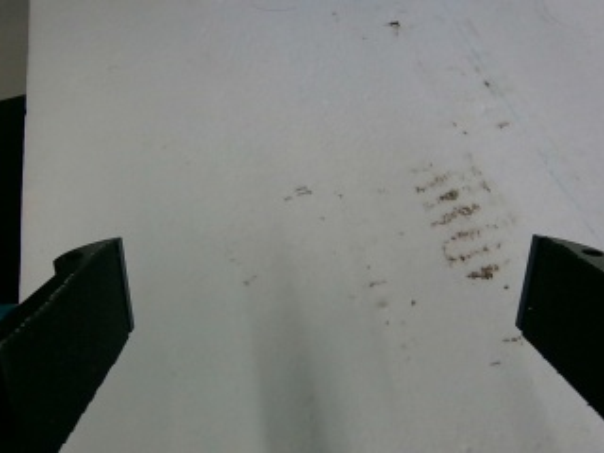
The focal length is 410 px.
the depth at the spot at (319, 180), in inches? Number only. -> 9.3
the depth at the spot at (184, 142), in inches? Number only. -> 9.8
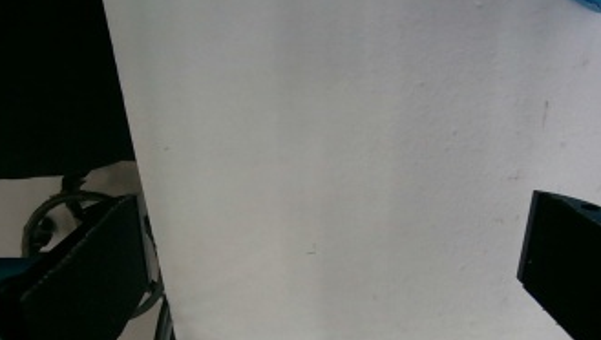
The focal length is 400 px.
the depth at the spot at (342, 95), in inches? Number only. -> 8.9
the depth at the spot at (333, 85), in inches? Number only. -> 8.8
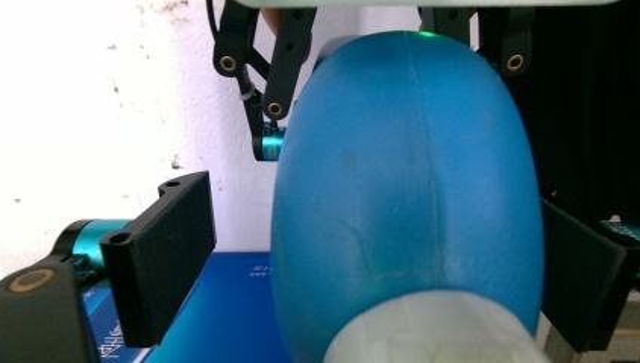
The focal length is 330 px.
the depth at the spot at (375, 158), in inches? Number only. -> 2.2
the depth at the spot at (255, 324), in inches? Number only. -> 8.8
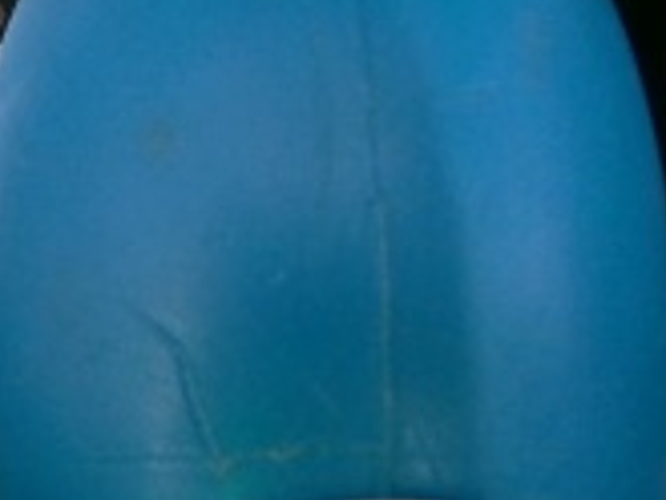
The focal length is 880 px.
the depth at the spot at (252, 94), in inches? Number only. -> 2.5
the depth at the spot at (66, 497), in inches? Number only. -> 2.4
